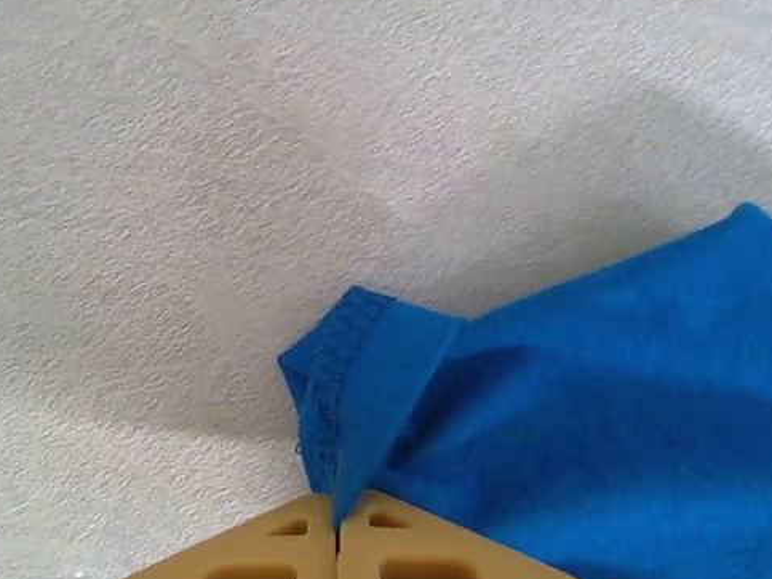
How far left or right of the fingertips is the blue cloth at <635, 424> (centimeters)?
My estimate is 5.3 cm right.
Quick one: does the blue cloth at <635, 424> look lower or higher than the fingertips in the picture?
The blue cloth at <635, 424> is higher in the picture.
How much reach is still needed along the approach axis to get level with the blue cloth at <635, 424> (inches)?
About 0.8 in.
